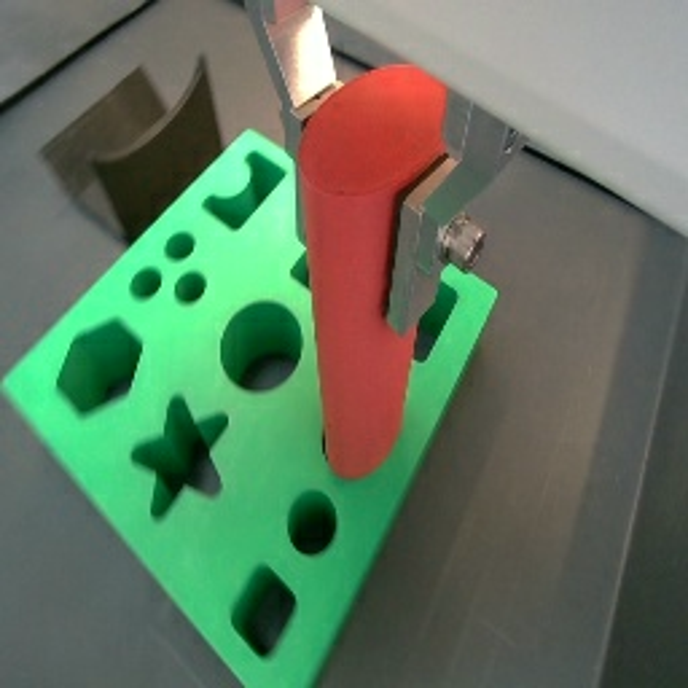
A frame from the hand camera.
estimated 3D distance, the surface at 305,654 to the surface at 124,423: 14 centimeters
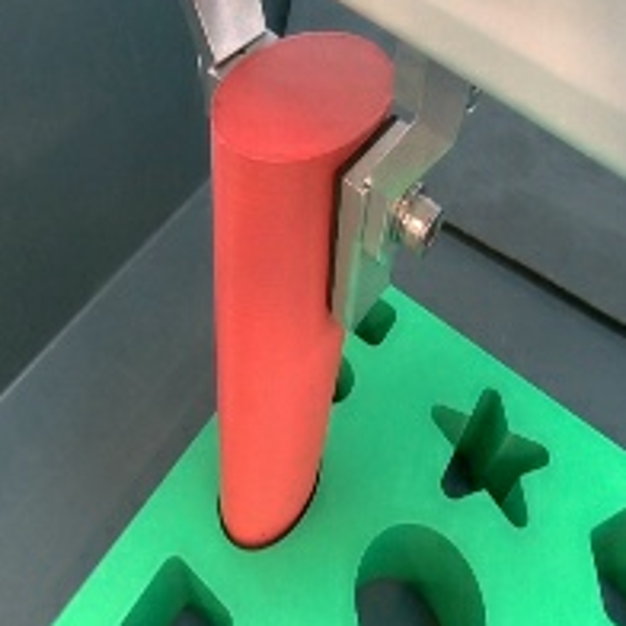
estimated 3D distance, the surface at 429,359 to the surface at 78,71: 23 centimeters
